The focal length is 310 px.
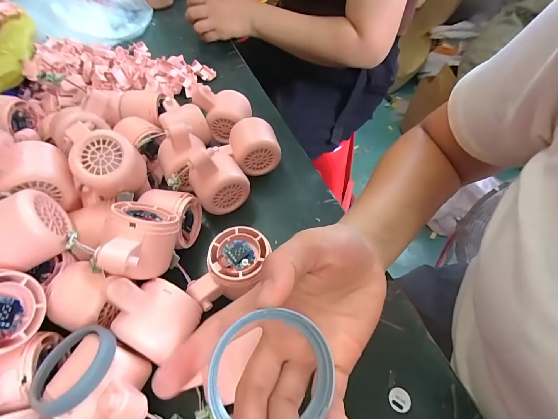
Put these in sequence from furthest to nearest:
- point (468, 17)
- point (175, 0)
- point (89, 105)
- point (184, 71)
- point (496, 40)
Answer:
point (468, 17), point (496, 40), point (175, 0), point (184, 71), point (89, 105)

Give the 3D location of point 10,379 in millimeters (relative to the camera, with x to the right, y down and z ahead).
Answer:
(-184, 117, 209)

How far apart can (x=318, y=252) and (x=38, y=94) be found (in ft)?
1.71

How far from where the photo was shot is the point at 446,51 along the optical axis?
1.68 m

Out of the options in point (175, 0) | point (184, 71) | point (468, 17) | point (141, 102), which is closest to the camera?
point (141, 102)

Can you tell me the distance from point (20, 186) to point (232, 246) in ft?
0.63

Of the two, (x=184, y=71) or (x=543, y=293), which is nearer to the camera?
(x=543, y=293)

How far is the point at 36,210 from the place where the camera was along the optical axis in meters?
0.24

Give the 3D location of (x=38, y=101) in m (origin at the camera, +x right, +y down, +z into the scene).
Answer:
(-0.361, -0.163, 0.459)

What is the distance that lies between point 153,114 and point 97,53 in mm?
186

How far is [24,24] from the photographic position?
512 millimetres

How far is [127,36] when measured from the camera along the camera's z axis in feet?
2.05

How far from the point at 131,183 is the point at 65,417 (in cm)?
19.4

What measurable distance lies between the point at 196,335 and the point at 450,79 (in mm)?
1641

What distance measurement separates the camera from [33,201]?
25.1 cm

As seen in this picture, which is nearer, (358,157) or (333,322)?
(333,322)

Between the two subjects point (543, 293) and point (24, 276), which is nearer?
point (543, 293)

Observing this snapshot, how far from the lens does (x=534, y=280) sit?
0.16 m

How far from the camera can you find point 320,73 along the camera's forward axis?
0.64 metres

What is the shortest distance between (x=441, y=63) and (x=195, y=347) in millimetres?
2053

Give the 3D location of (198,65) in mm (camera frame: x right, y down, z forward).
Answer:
(-141, -253, 538)

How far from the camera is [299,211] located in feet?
1.17

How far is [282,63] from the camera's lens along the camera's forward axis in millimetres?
634
